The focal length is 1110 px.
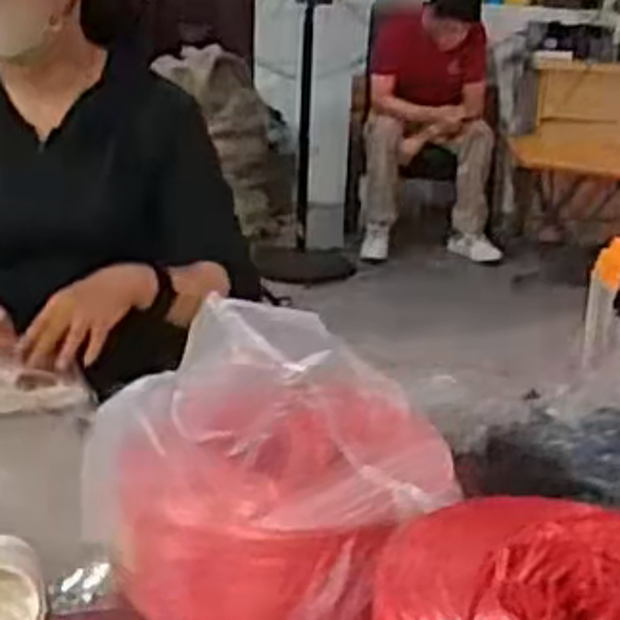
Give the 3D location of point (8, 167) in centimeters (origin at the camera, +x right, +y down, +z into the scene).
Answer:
(-39.7, -18.5, 150.0)

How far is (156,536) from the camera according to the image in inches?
34.50

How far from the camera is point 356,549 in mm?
837

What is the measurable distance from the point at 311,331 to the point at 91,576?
291 millimetres

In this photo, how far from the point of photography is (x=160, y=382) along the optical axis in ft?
3.333

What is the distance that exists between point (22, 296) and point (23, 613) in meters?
0.688

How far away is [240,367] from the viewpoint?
0.940 m

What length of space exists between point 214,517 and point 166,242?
722 mm

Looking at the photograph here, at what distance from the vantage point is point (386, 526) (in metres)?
0.845

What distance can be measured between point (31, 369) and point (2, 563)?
14.27 inches

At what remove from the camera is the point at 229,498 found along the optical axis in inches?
33.84

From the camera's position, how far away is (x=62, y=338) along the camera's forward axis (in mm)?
1321

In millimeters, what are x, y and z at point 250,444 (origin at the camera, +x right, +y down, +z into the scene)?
(-48, 109, 898)

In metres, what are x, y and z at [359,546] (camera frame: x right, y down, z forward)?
(0.038, 0.180, 0.838)

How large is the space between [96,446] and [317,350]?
21.1cm

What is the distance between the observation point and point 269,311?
1.011m

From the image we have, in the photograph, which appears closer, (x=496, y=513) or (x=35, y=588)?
(x=496, y=513)

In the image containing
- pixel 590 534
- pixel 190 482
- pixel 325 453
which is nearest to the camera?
pixel 590 534

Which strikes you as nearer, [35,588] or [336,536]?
[336,536]

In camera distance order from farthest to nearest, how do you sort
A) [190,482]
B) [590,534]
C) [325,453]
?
1. [325,453]
2. [190,482]
3. [590,534]

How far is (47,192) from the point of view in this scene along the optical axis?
4.948 ft

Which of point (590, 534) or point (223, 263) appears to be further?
point (223, 263)

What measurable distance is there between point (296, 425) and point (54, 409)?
429 millimetres
